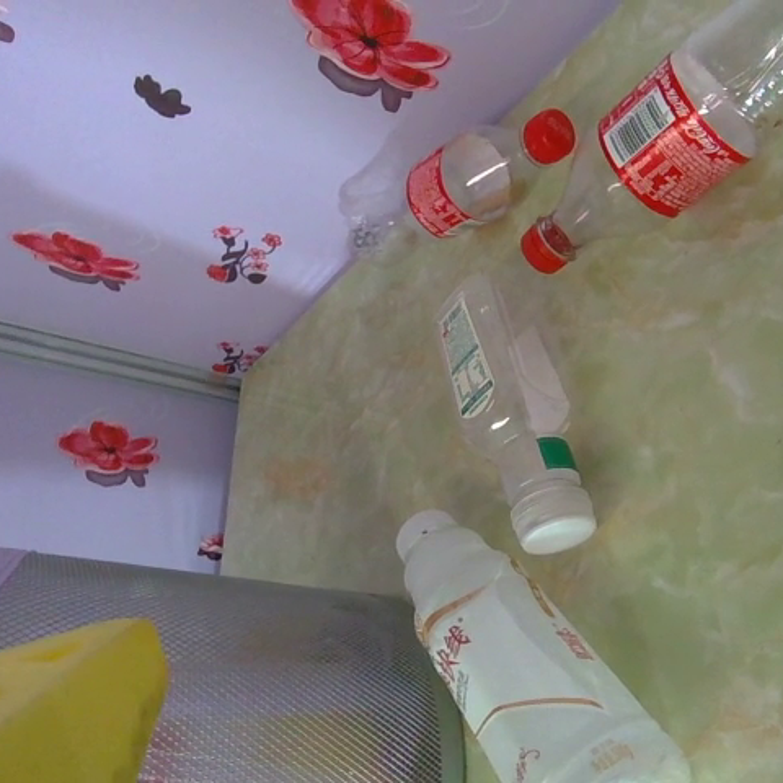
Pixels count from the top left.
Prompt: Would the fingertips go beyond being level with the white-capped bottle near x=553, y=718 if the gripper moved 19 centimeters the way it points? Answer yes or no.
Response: Yes

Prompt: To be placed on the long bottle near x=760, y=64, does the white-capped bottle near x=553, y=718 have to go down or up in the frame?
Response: Up

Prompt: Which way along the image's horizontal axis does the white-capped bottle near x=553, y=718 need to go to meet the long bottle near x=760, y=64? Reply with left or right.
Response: Right

